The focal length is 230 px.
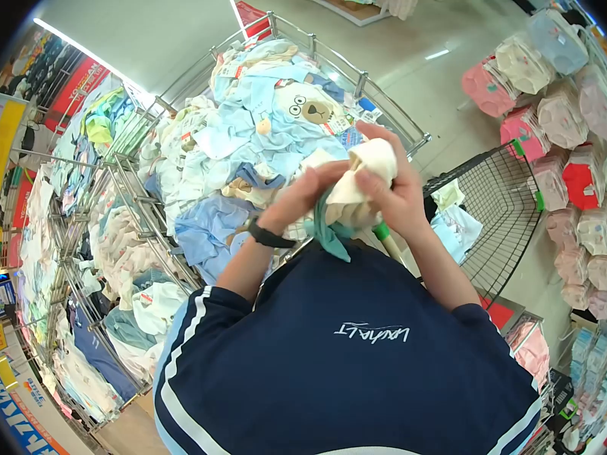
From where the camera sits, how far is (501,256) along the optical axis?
717mm

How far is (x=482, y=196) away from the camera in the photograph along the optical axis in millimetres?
963

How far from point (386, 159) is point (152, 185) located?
2.541 ft

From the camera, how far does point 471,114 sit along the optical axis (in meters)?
1.374

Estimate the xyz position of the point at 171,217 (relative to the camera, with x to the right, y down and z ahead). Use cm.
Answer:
(-43.0, -3.9, 67.0)

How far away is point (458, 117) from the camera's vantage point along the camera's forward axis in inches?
57.22

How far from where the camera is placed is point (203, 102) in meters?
0.683

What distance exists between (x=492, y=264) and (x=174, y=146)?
1298 millimetres

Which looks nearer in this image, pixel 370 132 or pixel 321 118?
pixel 370 132

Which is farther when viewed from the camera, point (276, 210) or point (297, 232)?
point (297, 232)

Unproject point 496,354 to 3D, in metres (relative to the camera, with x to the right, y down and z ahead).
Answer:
(0.247, 0.157, 0.186)

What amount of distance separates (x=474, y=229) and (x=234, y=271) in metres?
1.154

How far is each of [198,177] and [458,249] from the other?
1.156m

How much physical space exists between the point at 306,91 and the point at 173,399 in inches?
29.88

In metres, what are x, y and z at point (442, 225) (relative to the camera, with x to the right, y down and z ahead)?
(0.654, -0.019, 0.959)

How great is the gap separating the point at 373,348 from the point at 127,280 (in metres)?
0.790

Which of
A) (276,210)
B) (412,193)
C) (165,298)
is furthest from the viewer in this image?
(165,298)

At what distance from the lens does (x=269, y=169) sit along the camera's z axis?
0.637 meters

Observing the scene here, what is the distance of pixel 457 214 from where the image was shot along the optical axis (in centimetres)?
97.4

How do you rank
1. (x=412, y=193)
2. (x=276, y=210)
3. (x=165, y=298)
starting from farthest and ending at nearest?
(x=165, y=298)
(x=276, y=210)
(x=412, y=193)

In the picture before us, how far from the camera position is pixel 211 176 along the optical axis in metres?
0.632

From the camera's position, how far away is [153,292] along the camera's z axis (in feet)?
1.994
